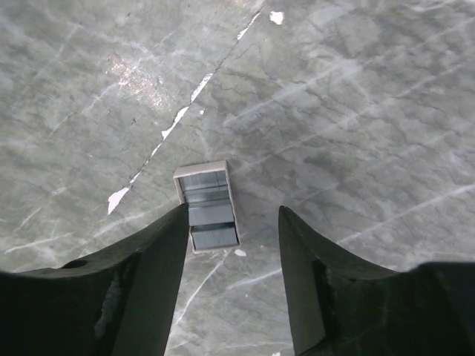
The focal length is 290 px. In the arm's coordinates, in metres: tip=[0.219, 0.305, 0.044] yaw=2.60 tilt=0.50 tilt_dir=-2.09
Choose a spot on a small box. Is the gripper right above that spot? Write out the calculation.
Small box: pixel (203, 187)
Spot straight below the gripper: (235, 190)
Offset right in the image ≈ -0.019 m
Offset up in the image ≈ 0.004 m
Image right, in the arm's axes = (cos(yaw), sin(yaw)) = (cos(2.60), sin(2.60)) = (-0.857, 0.516)
Image up, in the arm's axes = (-sin(yaw), cos(yaw)) = (-0.516, -0.857)
Move = offset right * image right + offset up * image up = -0.019 * (-0.857, 0.516) + 0.004 * (-0.516, -0.857) = (0.014, -0.013) m
Target = tip + move = (0.219, 0.305) + (0.014, -0.013) = (0.233, 0.292) m
Distance to move = sqrt(0.014^2 + (-0.013)^2) = 0.019 m
Lined up (within 0.02 m)? 0.019 < 0.02, so yes
